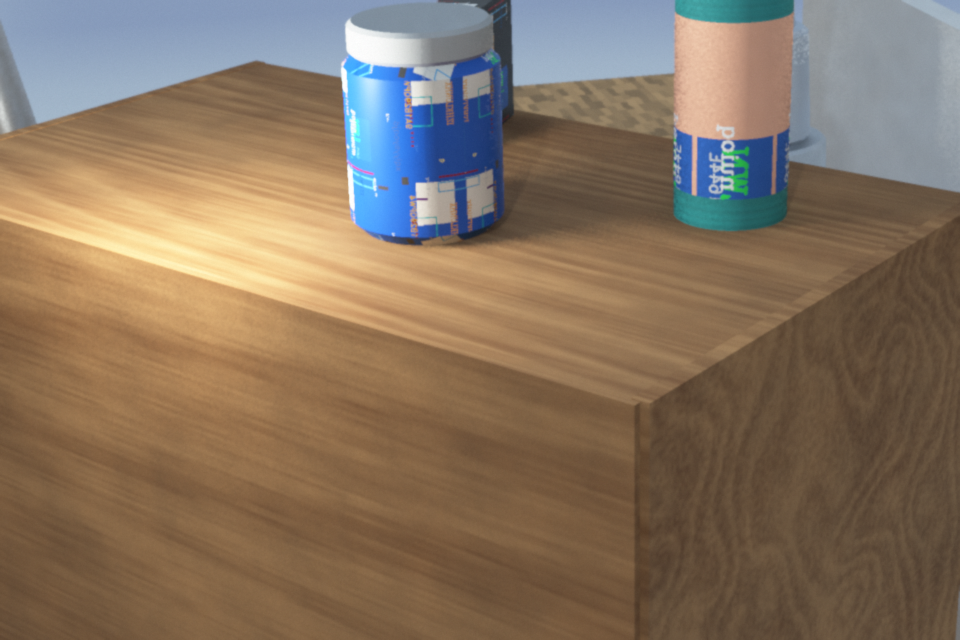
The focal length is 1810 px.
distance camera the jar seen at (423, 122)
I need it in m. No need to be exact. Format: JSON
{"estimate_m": 0.79}
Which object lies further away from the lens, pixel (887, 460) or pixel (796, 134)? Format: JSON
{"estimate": "pixel (796, 134)"}
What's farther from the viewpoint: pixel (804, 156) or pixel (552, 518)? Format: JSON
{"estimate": "pixel (804, 156)"}
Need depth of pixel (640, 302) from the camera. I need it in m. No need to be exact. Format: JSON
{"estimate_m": 0.75}
